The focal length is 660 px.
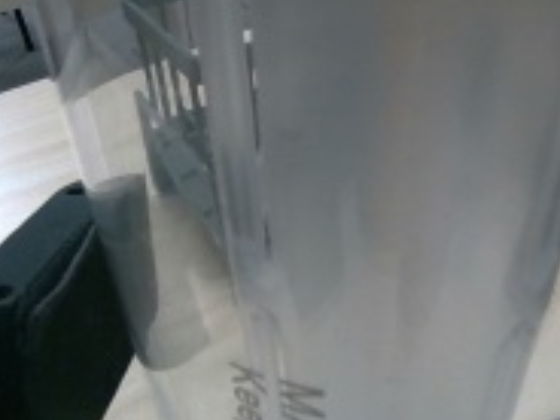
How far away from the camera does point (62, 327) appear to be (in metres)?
0.076

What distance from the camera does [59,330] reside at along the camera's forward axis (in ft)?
0.247

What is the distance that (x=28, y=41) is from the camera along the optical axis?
7.362ft

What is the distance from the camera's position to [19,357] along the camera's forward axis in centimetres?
7.0

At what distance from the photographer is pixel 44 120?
39.8 cm

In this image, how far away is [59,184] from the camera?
0.344 meters

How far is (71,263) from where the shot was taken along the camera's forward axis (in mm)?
79
